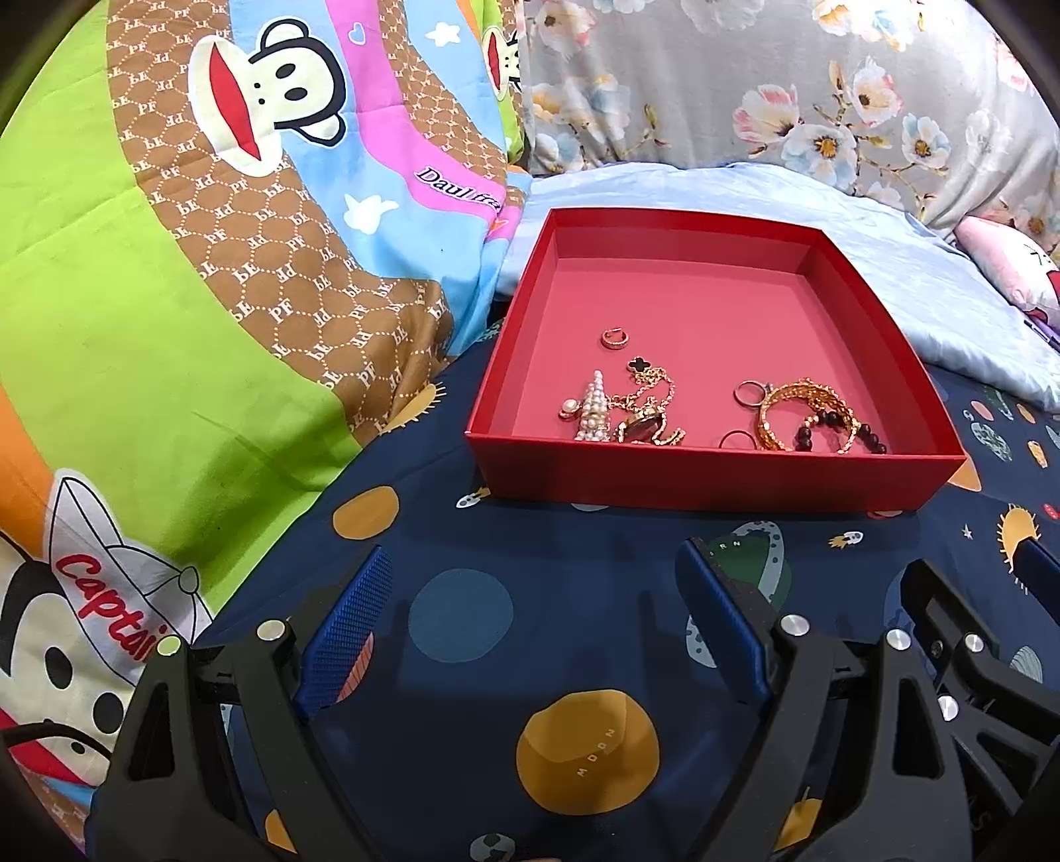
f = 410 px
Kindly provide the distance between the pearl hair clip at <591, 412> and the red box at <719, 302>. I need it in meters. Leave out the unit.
0.155
